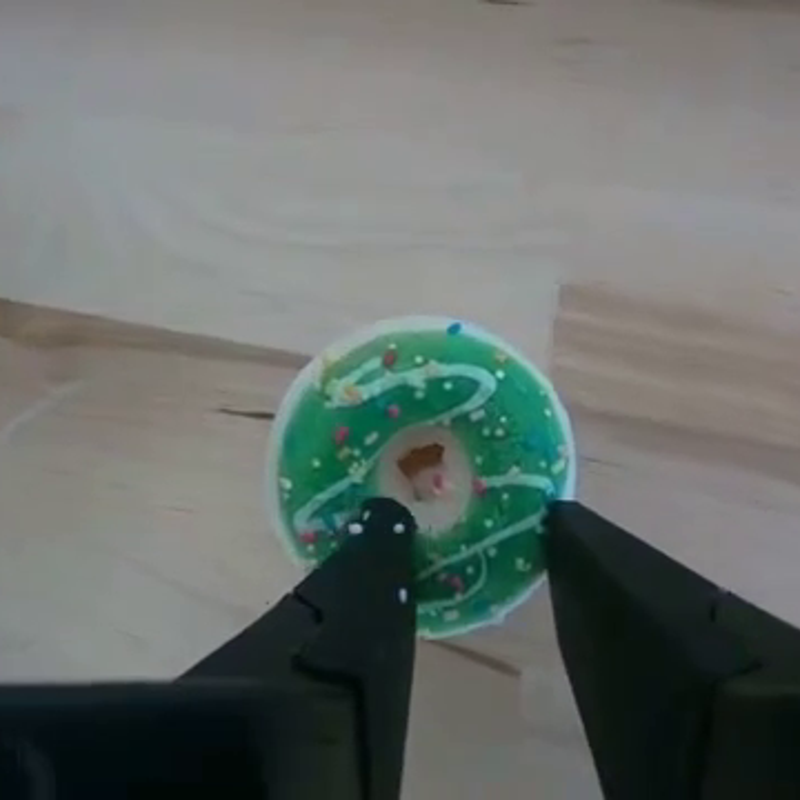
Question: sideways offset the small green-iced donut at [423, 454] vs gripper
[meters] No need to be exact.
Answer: Left: 0.01m

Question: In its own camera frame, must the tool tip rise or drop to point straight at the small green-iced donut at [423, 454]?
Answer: Up

